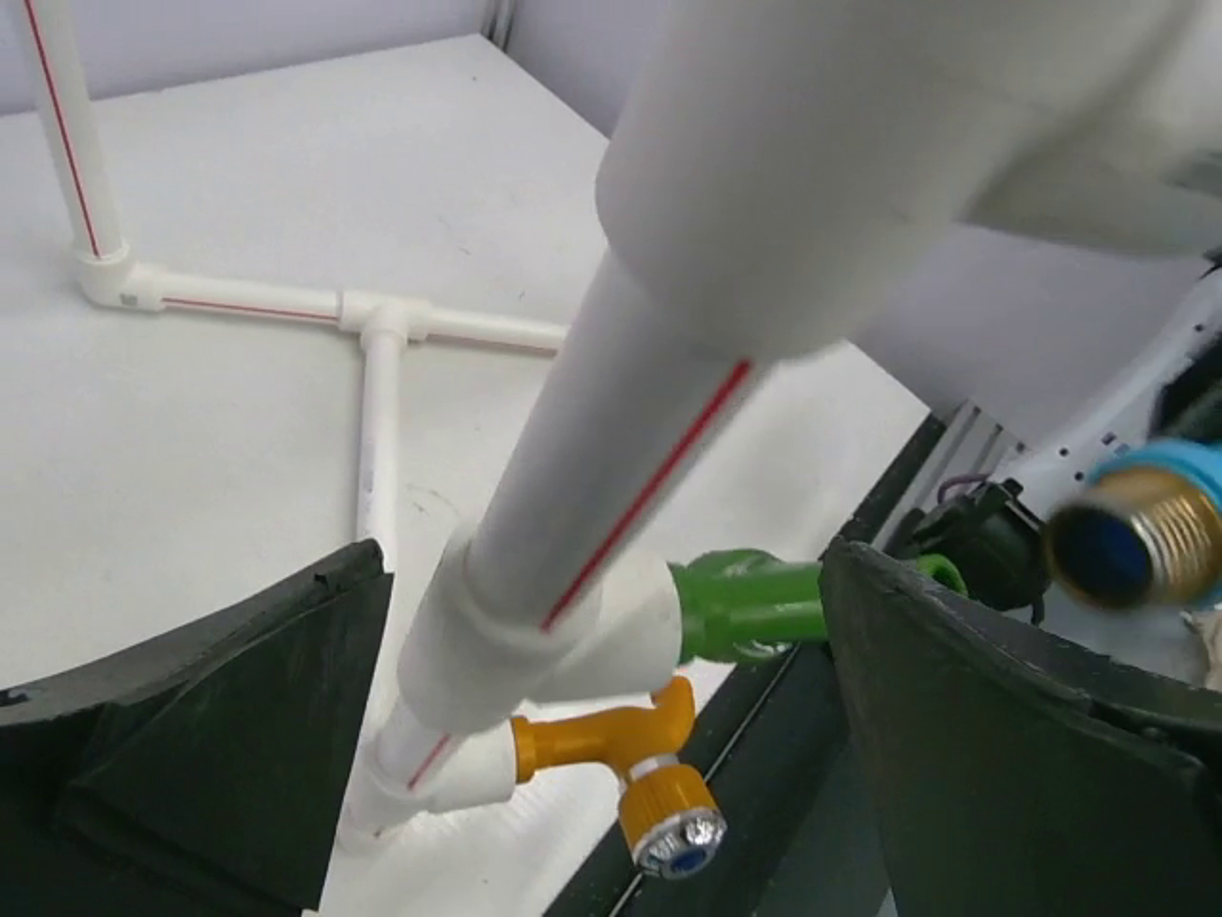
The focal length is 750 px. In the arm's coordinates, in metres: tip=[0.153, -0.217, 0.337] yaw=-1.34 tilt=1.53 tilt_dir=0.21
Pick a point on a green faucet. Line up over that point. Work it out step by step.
Green faucet: at (749, 602)
Spot straight below the gripper: (450, 774)
Gap right in the picture: about 0.052 m
Gap up in the picture: about 0.015 m
Picture right, in the arm's axes = (cos(yaw), sin(yaw)) = (cos(-1.34), sin(-1.34)) = (0.229, -0.973)
Picture up, in the arm's axes = (-sin(yaw), cos(yaw)) = (0.973, 0.229)
Move = gap right * picture right + gap up * picture up = 0.052 * (0.229, -0.973) + 0.015 * (0.973, 0.229) = (0.027, -0.047) m
Target = tip + move = (0.153, -0.217) + (0.027, -0.047) = (0.180, -0.264) m
Length of the move = sqrt(0.027^2 + (-0.047)^2) = 0.054 m
Lined up before moving (within 0.02 m)? 0.054 >= 0.02, so no
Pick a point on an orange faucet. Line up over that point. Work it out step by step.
Orange faucet: at (673, 822)
Spot straight below the gripper: (450, 774)
Gap right in the picture: about 0.083 m
Gap up in the picture: about -0.014 m
Picture right, in the arm's axes = (cos(yaw), sin(yaw)) = (cos(-1.34), sin(-1.34)) = (0.229, -0.973)
Picture up, in the arm's axes = (-sin(yaw), cos(yaw)) = (0.973, 0.229)
Move = gap right * picture right + gap up * picture up = 0.083 * (0.229, -0.973) + (-0.014) * (0.973, 0.229) = (0.005, -0.084) m
Target = tip + move = (0.153, -0.217) + (0.005, -0.084) = (0.158, -0.301) m
Length of the move = sqrt(0.005^2 + (-0.084)^2) = 0.084 m
Lined up before moving (within 0.02 m)? 0.084 >= 0.02, so no
